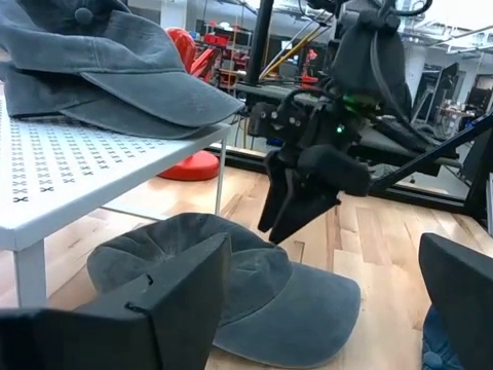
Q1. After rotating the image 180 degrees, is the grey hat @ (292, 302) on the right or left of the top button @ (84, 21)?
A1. left

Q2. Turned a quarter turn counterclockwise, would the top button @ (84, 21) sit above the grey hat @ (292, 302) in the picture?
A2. no

